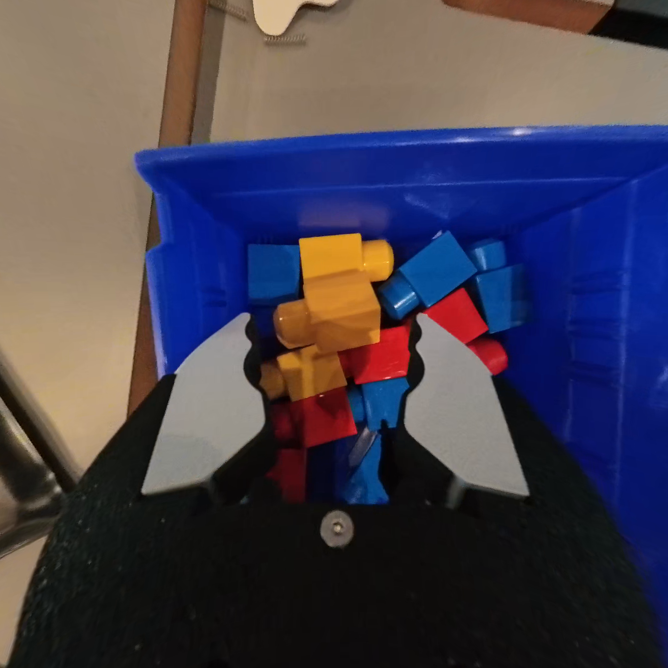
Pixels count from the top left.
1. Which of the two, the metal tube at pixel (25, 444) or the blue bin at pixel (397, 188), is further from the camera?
The metal tube
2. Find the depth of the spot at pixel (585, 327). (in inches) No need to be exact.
About 6 inches
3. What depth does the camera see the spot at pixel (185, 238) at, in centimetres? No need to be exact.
About 12 centimetres
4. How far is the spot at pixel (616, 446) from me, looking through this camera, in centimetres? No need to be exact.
About 14 centimetres
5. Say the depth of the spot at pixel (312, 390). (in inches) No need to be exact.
About 7 inches
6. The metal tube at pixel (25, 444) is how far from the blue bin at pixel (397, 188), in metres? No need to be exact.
About 0.26 metres
